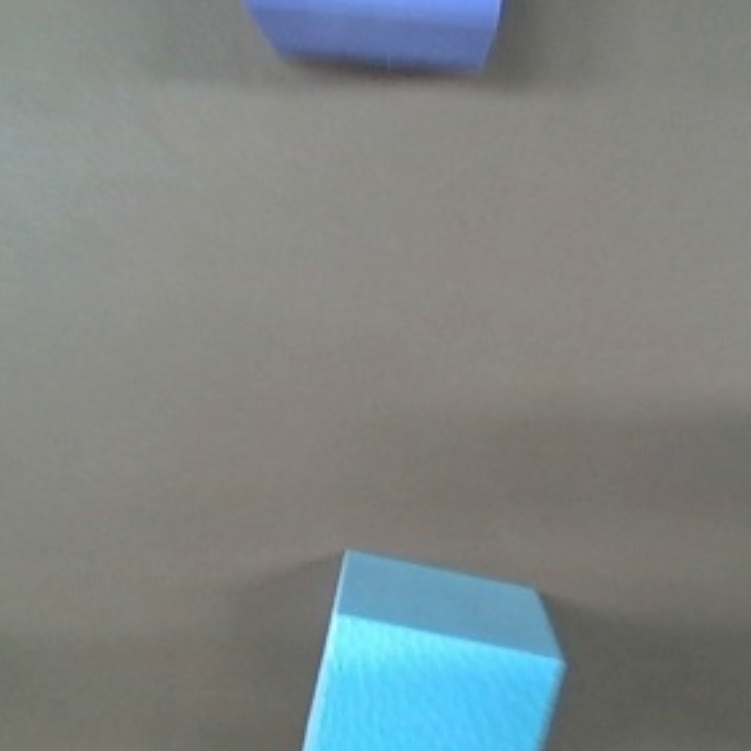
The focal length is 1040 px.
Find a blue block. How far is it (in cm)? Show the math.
Pixel: (442, 672)
Edges: (317, 693), (542, 740)
Apparent size = √((542 − 317)² + (740 − 693)²) = 230 px
True size ≈ 5.8 cm
Depth = focal length × true size / apparent size = 1040 × 5.8 / 230 = 26.2 cm
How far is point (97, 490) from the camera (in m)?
0.306
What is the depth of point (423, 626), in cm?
26.2
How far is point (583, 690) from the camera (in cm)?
32.4
